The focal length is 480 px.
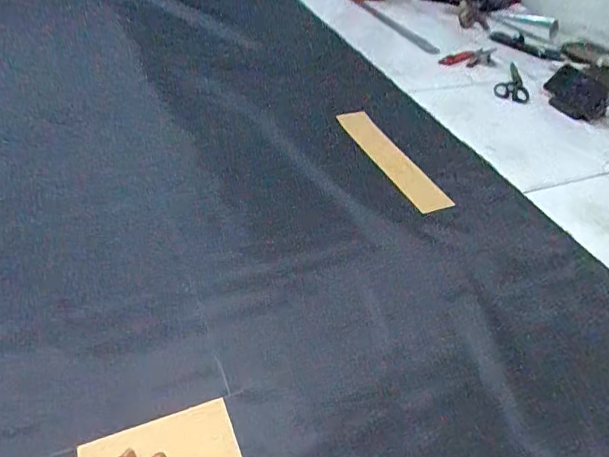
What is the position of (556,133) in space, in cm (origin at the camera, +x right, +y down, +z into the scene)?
(52.5, -19.9, 99.4)

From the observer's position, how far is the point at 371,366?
23.93 inches

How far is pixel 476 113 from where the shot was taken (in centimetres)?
101.0

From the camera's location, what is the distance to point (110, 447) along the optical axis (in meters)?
0.484

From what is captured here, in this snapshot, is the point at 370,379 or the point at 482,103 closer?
the point at 370,379

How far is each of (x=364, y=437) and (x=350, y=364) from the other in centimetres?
9.2

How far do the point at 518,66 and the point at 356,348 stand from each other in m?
0.949

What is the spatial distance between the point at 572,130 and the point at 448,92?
10.58 inches

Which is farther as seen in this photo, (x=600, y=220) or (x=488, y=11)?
(x=488, y=11)

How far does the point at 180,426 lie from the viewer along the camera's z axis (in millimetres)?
499

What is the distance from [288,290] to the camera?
58.4 cm

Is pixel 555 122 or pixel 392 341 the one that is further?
pixel 555 122

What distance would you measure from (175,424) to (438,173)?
0.527 m

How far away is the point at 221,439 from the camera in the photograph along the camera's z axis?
0.496 m

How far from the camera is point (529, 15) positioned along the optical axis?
1430 millimetres

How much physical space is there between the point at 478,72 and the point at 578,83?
0.736ft

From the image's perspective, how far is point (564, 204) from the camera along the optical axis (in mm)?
817

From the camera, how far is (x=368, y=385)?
0.604 meters

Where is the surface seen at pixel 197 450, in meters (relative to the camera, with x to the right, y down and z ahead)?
(-0.110, 0.228, 0.489)

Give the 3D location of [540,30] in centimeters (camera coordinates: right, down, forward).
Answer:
(69.5, -58.4, 140.3)

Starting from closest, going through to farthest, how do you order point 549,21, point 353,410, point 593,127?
point 353,410
point 593,127
point 549,21

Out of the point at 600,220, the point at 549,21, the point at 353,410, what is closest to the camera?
the point at 353,410

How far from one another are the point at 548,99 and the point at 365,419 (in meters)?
0.884
